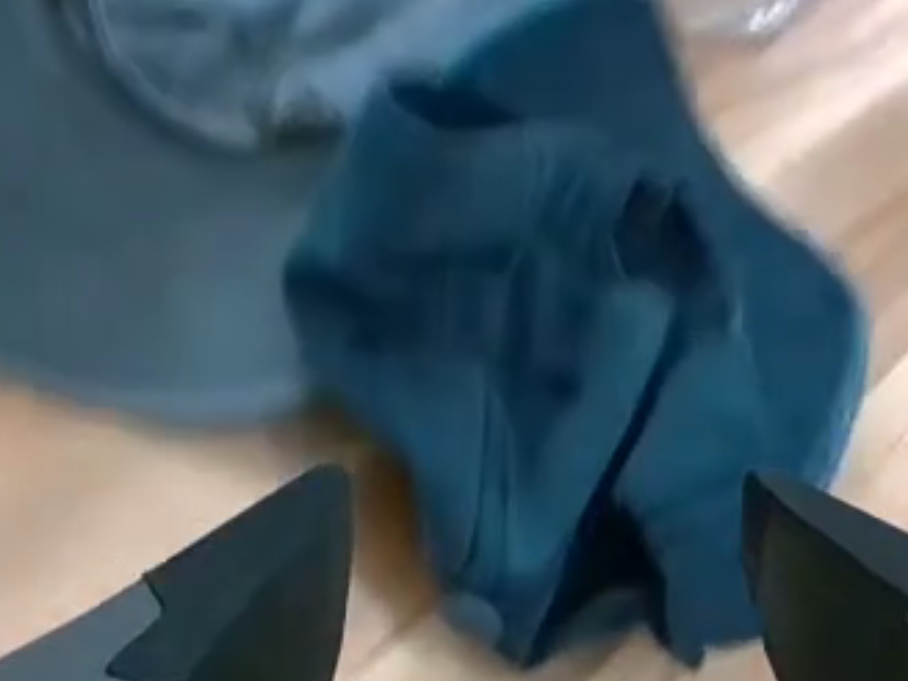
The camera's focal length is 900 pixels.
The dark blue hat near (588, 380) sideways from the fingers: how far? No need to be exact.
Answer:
right by 20 mm
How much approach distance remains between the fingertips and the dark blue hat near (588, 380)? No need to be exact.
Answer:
about 147 mm
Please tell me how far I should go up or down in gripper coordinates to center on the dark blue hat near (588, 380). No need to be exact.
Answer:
down by 39 mm
